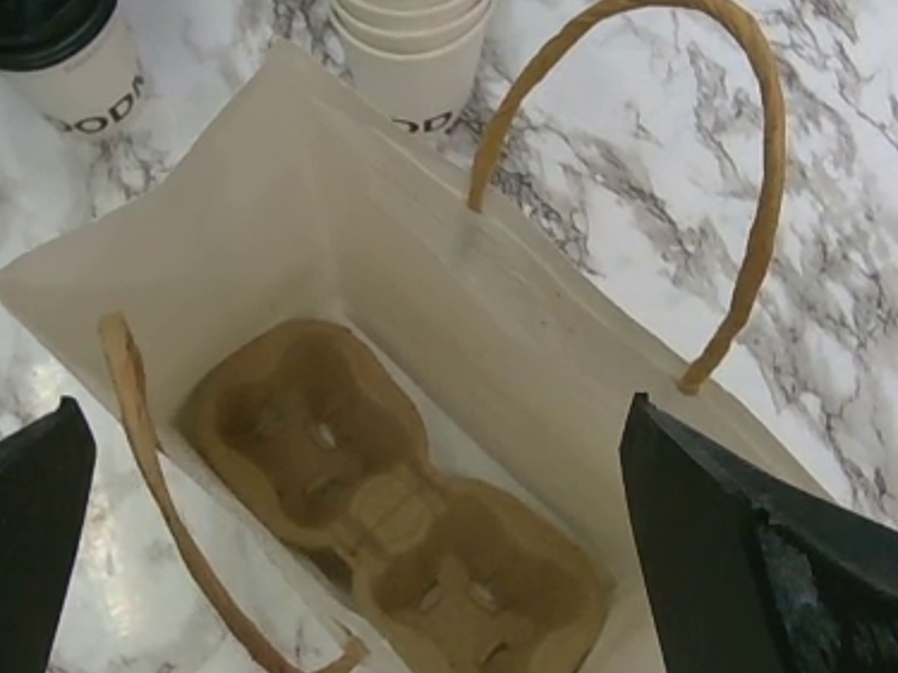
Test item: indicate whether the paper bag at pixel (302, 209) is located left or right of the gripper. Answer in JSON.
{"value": "left"}

